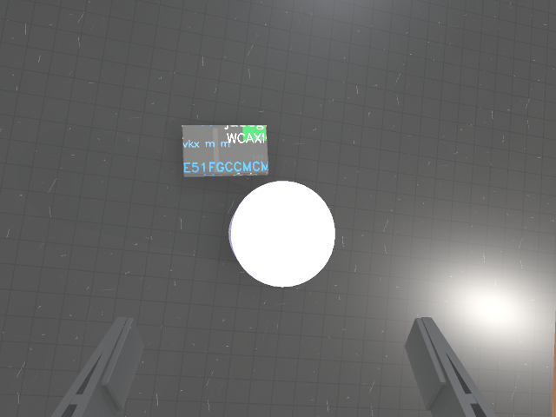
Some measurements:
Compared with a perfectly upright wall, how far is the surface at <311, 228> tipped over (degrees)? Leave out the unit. 90
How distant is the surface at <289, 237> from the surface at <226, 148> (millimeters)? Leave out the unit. 136
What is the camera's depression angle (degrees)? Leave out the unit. 80
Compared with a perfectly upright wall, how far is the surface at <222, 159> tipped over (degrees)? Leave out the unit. 90
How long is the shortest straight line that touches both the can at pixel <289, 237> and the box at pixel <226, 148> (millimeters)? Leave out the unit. 22
